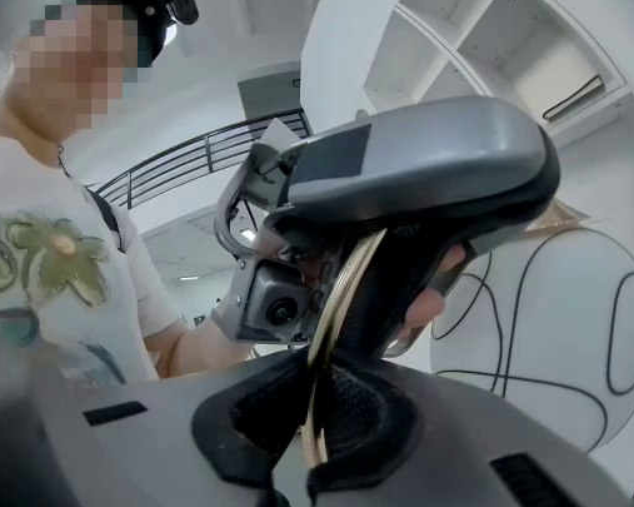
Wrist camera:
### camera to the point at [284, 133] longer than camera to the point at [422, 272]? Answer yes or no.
Yes.

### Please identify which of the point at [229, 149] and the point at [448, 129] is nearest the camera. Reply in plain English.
The point at [448, 129] is nearer.

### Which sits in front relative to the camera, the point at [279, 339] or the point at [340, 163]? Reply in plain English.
It looks like the point at [340, 163] is nearer.

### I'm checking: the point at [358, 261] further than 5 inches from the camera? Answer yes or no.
No.

